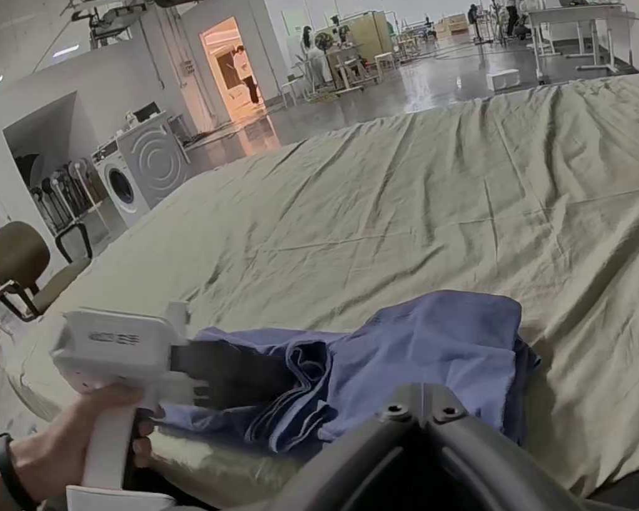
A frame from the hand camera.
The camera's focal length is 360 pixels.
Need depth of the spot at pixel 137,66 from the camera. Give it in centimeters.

669.4

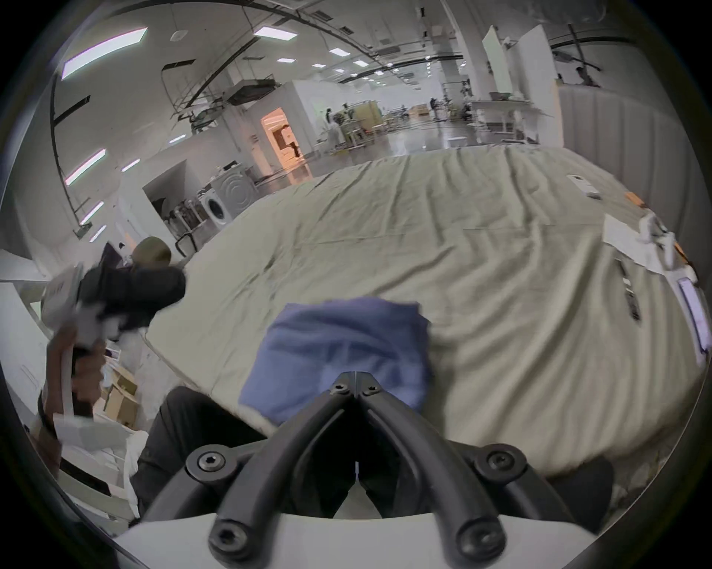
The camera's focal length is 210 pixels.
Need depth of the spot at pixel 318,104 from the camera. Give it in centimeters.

516.1

